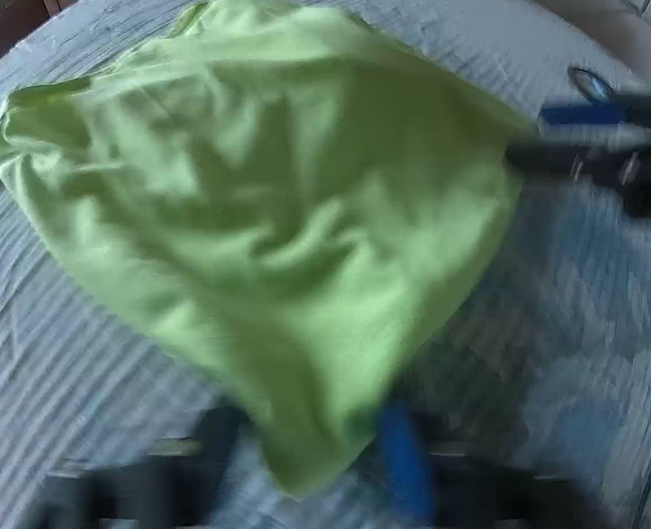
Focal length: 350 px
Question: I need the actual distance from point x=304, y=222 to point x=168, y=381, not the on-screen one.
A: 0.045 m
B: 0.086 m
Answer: B

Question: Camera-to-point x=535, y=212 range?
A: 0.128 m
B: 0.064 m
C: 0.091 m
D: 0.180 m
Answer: D

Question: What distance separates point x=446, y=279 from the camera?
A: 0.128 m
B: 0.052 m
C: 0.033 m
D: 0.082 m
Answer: A

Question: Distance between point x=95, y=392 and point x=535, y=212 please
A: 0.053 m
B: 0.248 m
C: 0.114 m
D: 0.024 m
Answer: B

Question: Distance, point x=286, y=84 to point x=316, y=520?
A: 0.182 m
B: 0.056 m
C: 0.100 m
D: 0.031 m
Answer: A

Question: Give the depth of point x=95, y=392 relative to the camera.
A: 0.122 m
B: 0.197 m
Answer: A

